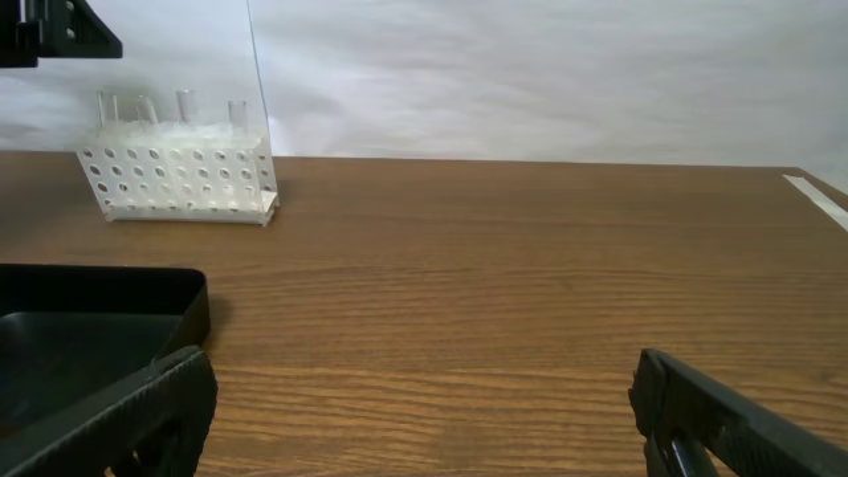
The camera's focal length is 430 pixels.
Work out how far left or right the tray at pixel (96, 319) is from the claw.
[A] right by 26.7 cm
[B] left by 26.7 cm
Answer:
[B]
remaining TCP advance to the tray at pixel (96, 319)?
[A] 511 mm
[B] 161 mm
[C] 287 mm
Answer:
[B]
